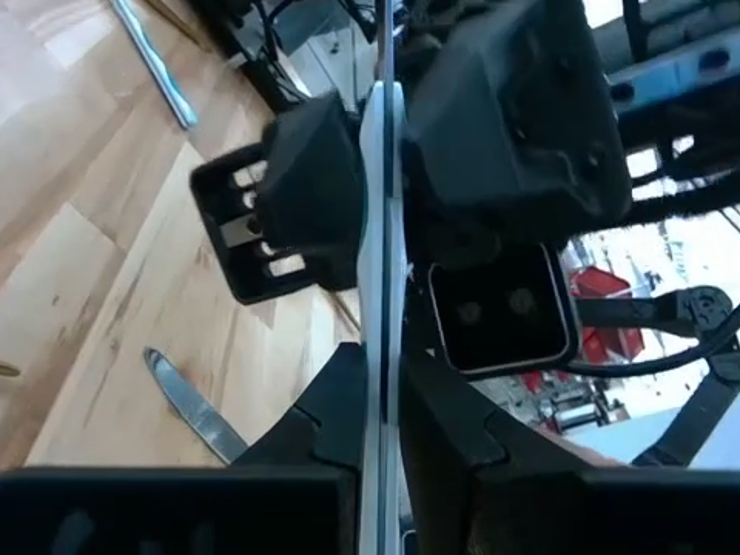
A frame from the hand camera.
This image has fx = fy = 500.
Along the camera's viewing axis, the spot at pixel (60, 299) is 23 cm out.
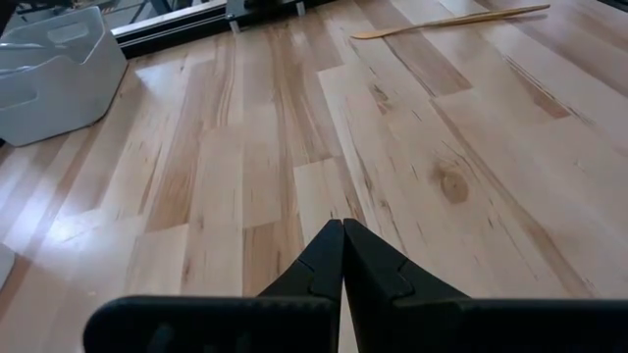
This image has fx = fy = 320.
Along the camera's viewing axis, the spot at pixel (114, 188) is 30 cm out.
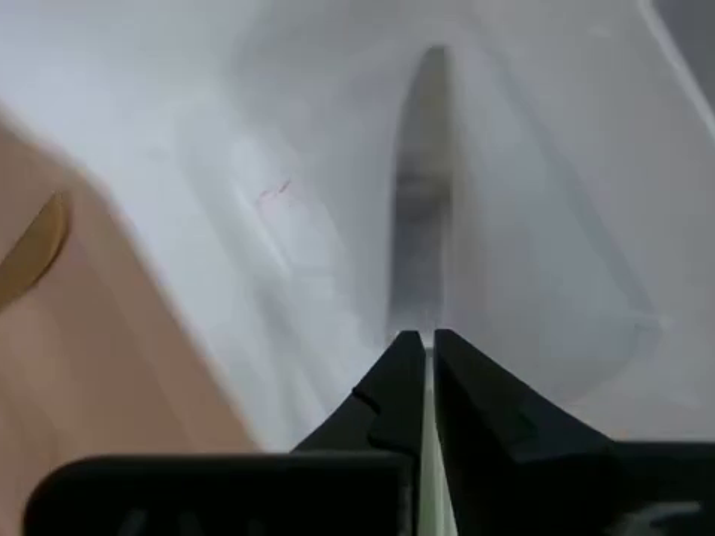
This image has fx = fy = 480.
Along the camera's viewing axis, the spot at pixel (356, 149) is 19 cm out.
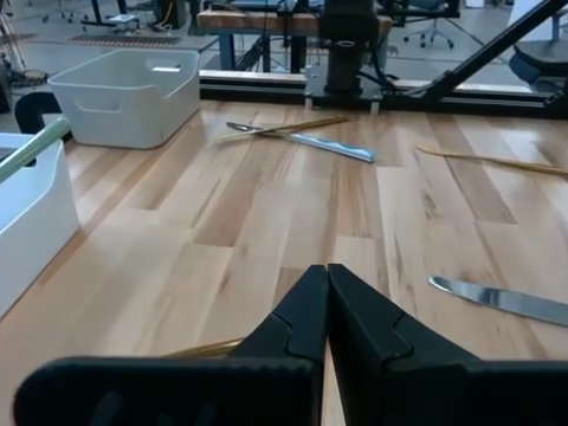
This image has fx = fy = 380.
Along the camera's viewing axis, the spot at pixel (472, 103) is 61 cm out.
